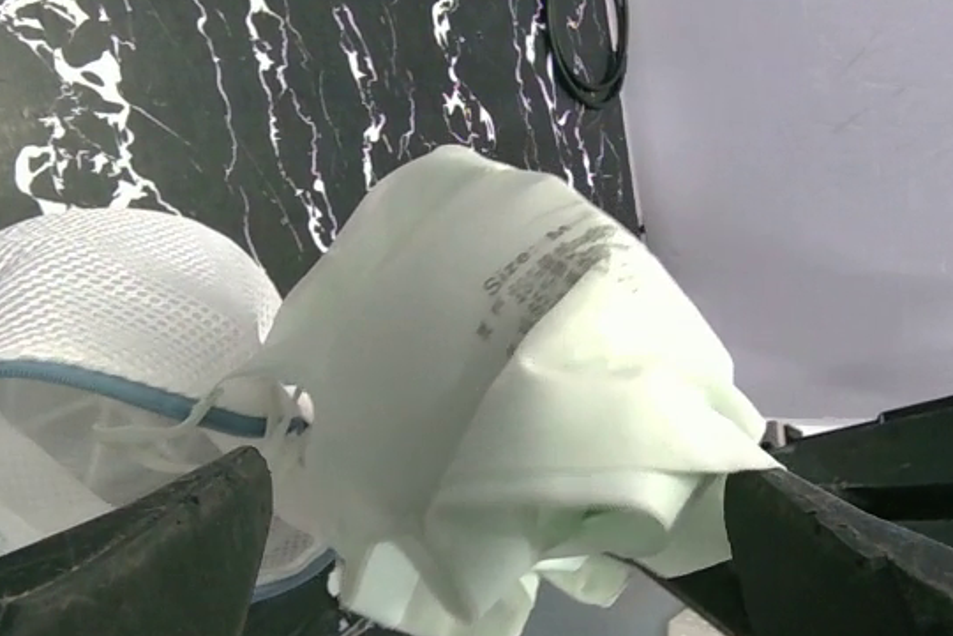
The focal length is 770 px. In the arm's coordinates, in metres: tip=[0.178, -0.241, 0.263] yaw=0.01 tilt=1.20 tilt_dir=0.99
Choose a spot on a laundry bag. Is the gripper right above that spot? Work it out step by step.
Laundry bag: at (73, 336)
Going straight down, the gripper lands at: (374, 450)
Offset right in the picture ≈ -0.015 m
Offset up in the picture ≈ 0.027 m
Picture right, in the arm's axes = (cos(yaw), sin(yaw)) = (cos(0.01), sin(0.01)) = (1.000, 0.010)
Picture up, in the arm's axes = (-sin(yaw), cos(yaw)) = (-0.010, 1.000)
Move = offset right · picture right + offset up · picture up = -0.015 · (1.000, 0.010) + 0.027 · (-0.010, 1.000) = (-0.015, 0.027) m
Target = tip + move = (0.178, -0.241) + (-0.015, 0.027) = (0.163, -0.214) m
Distance to move = √((-0.015)² + 0.027²) = 0.031 m
Lined up (within 0.02 m)? 0.031 ≥ 0.02, so no
